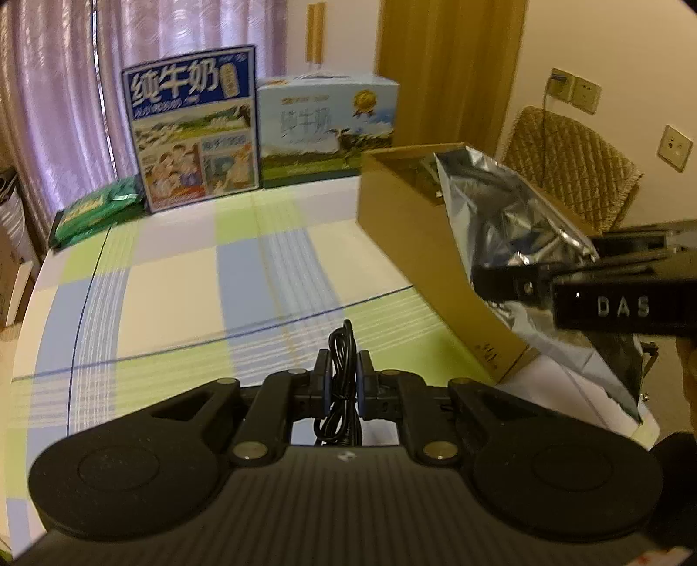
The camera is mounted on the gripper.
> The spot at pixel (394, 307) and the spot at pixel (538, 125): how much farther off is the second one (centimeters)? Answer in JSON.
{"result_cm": 32.8}
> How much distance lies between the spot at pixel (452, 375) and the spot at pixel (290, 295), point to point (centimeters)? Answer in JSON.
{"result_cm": 22.1}
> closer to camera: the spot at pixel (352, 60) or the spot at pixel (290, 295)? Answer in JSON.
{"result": "spot at pixel (290, 295)"}
